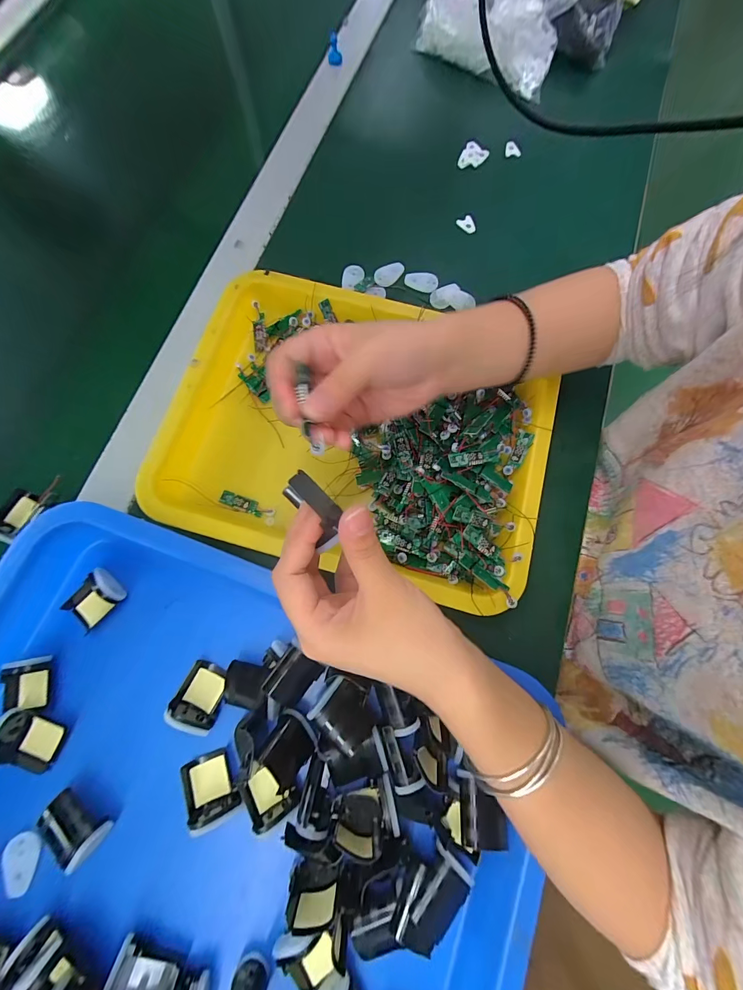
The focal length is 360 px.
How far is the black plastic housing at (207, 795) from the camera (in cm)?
25.6
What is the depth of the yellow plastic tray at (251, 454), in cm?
32.5
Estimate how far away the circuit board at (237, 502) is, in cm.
32.2
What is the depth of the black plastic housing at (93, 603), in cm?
28.7
